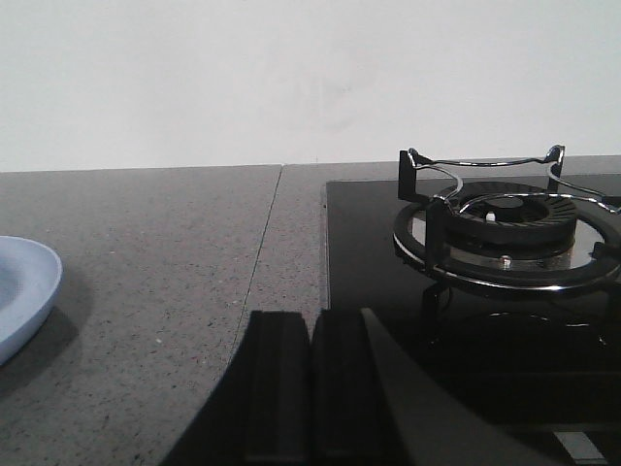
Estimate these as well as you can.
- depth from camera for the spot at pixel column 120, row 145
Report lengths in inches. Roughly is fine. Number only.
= 27
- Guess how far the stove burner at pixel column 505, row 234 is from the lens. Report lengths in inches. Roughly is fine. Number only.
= 15
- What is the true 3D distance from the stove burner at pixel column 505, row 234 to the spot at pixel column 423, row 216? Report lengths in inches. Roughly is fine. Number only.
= 4
